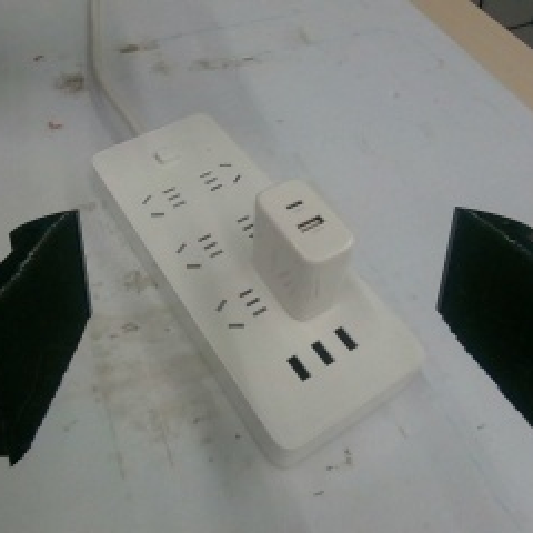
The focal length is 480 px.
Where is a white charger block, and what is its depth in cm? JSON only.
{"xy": [303, 243], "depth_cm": 20.3}
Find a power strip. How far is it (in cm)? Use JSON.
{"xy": [307, 371], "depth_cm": 22.1}
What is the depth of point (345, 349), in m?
0.227
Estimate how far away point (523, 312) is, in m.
0.086
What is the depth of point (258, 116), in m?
0.372
